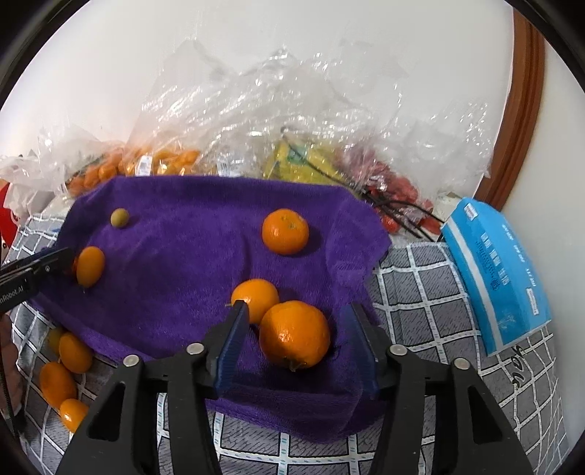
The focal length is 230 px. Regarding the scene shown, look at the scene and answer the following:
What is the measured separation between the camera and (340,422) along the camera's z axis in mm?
94

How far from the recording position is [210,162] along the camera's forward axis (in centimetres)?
26.5

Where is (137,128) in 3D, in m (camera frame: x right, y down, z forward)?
(-0.267, -0.203, 0.269)

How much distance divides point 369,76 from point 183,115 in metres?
0.267

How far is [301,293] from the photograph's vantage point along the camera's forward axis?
0.586 ft

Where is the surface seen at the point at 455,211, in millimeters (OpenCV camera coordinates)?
(174, -40, 200)

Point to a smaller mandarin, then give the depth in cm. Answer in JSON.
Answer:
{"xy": [256, 297], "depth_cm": 14.3}

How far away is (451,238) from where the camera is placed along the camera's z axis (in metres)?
0.207

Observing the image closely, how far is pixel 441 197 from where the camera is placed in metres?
0.318

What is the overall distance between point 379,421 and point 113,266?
0.267 meters

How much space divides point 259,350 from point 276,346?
1.18 inches

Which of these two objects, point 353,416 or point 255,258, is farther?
point 255,258

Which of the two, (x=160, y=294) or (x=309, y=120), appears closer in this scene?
(x=160, y=294)

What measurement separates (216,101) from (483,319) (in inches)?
16.43

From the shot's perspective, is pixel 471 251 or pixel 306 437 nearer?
pixel 306 437

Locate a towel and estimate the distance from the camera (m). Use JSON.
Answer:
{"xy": [190, 255], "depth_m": 0.196}

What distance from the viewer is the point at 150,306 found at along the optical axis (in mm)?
154

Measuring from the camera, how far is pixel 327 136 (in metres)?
0.229

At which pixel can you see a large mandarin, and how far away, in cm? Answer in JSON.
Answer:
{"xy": [293, 334], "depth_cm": 11.7}

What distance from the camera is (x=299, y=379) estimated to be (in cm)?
12.7
